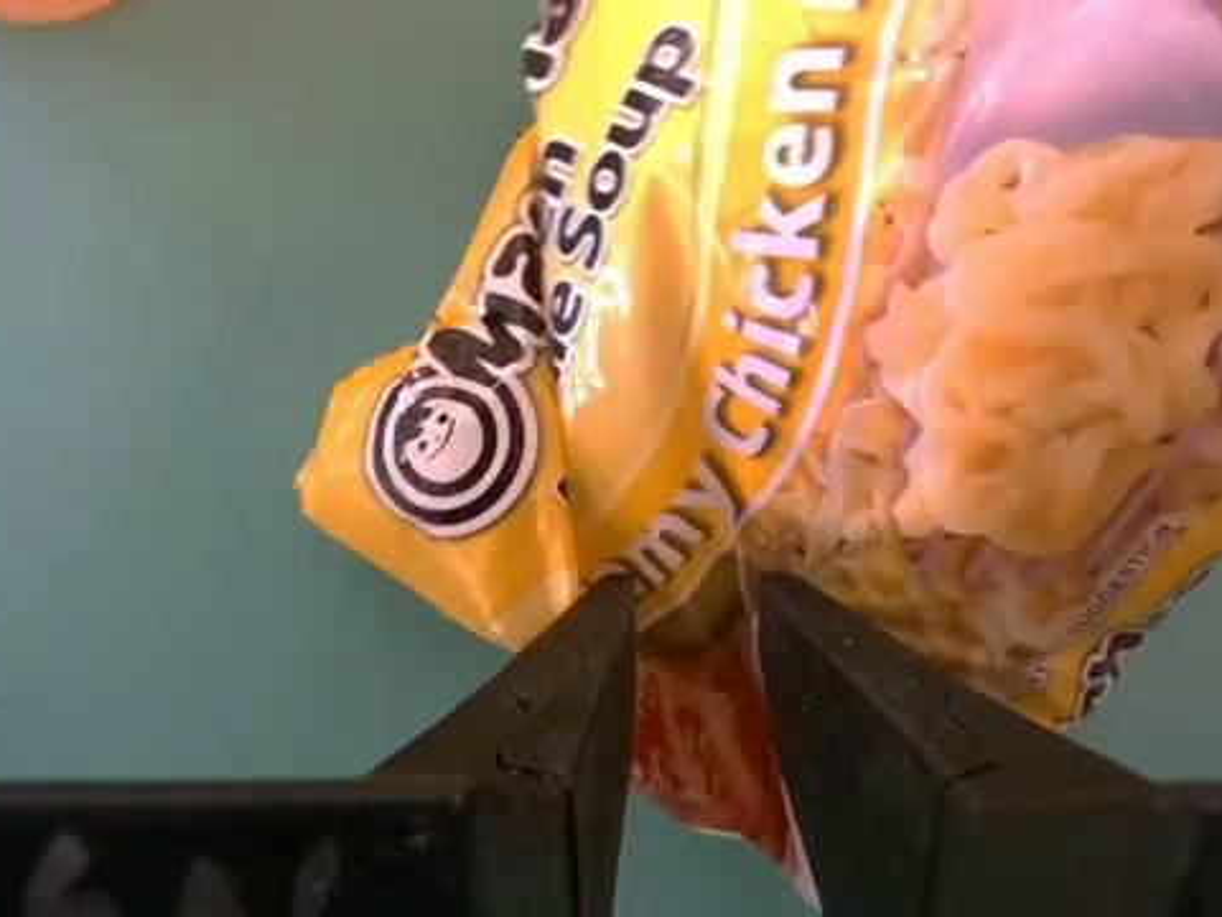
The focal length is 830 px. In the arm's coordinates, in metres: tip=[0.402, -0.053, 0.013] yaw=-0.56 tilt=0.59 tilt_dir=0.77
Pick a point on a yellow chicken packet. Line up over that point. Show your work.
Yellow chicken packet: at (823, 332)
Going straight down, the gripper lands at: (701, 610)
Error right in the image ≈ 0.006 m
Error up in the image ≈ 0.026 m
Image right, in the arm's axes = (cos(yaw), sin(yaw)) = (cos(-0.56), sin(-0.56)) = (0.847, -0.531)
Image up, in the arm's axes = (-sin(yaw), cos(yaw)) = (0.531, 0.847)
Move = error right × image right + error up × image up = 0.006 × (0.847, -0.531) + 0.026 × (0.531, 0.847) = (0.019, 0.019) m
New position = tip + move = (0.402, -0.053) + (0.019, 0.019) = (0.421, -0.034) m
Distance to move = √(0.019² + 0.019²) = 0.027 m
Lined up to begin with (within 0.02 m)? 0.027 ≥ 0.02, so no
